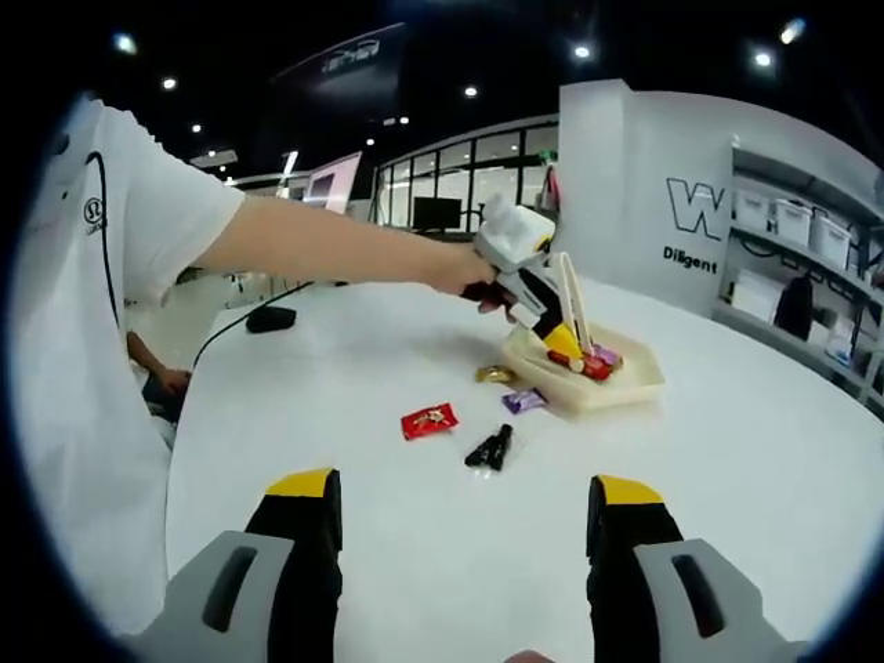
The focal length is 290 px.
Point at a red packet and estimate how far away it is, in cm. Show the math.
Pixel: (431, 420)
Edge pixels: (401, 429), (453, 414)
Apparent size = sqrt((453 - 401)**2 + (429 - 414)**2) = 54 px
Physical size ~ 4.5 cm
Depth = focal length * physical size / apparent size = 290 * 4.5 / 54 = 24.2 cm
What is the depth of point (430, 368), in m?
0.342
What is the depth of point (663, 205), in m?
1.824
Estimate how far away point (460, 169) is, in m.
3.935
